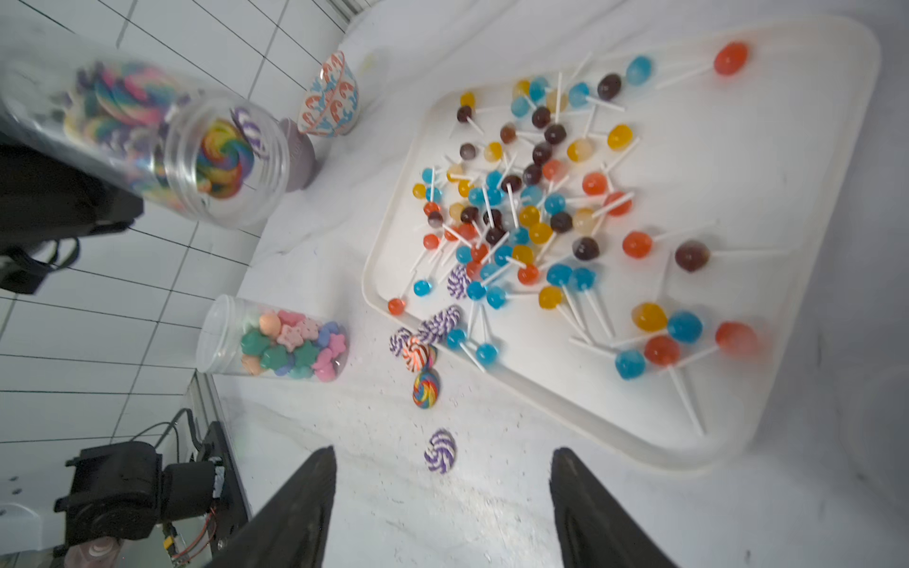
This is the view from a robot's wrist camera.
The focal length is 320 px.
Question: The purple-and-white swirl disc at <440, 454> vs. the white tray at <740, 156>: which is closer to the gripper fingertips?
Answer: purple-and-white swirl disc

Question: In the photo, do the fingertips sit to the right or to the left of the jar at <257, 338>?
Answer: right

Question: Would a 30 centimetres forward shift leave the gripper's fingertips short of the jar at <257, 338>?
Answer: no

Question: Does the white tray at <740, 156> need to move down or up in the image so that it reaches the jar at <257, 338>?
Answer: down

